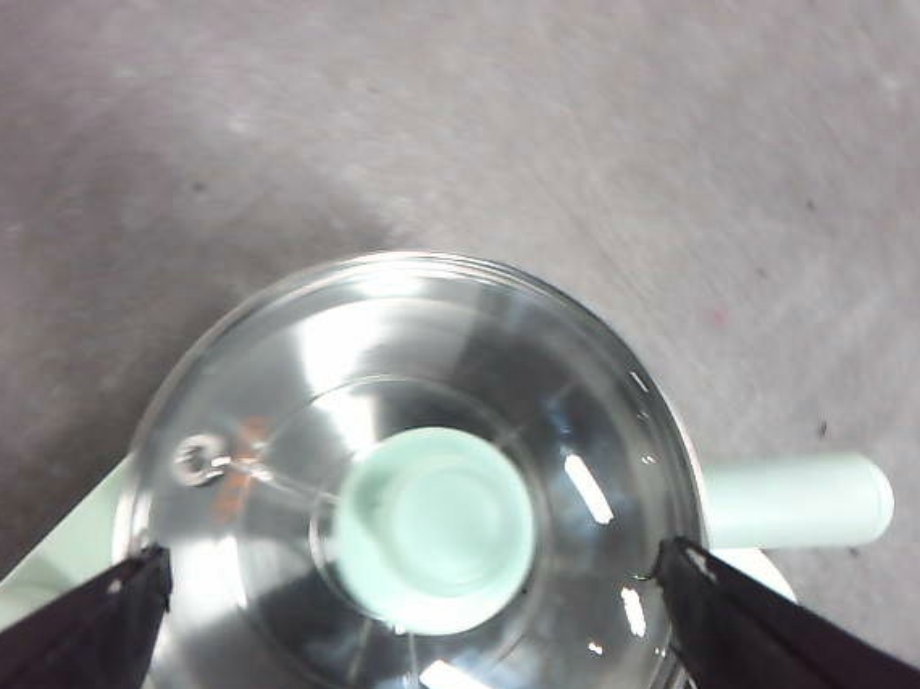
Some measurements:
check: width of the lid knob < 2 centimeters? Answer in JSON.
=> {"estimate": false}
